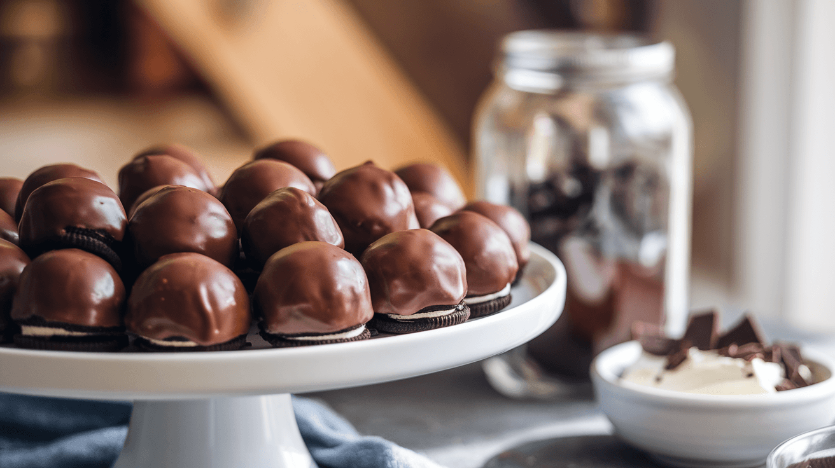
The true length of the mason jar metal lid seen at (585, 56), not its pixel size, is 91 millimeters.
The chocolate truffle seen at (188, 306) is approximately 42 millimeters in width.
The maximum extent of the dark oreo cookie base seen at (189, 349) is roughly 38 millimeters.
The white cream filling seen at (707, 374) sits 546 millimeters from the camera.
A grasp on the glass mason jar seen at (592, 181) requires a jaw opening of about 109 millimeters.
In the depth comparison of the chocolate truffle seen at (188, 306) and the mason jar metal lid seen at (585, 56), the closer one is the chocolate truffle.
